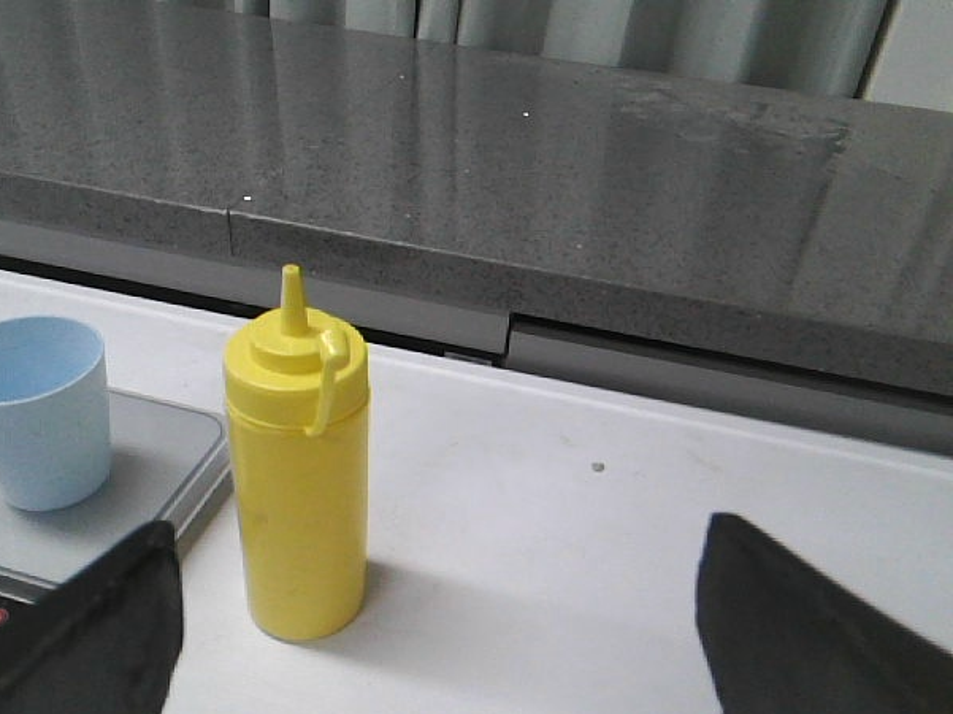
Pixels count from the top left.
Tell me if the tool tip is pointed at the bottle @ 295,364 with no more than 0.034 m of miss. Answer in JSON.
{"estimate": false}

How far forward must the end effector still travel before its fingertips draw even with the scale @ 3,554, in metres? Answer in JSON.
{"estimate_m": 0.232}

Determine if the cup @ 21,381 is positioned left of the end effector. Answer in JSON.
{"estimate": true}

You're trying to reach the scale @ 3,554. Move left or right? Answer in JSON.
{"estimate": "left"}

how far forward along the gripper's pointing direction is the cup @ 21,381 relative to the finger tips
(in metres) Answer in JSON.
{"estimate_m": 0.283}

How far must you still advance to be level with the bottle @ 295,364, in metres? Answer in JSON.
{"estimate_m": 0.193}

